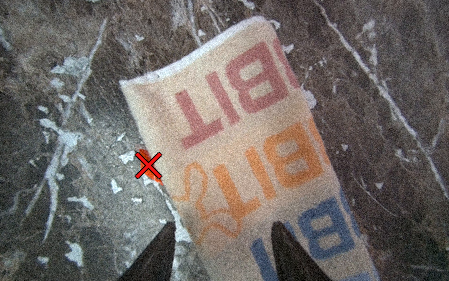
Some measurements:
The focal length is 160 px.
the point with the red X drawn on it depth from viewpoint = 0.116 m
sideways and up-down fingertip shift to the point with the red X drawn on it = 0.054 m to the left, then 0.020 m up
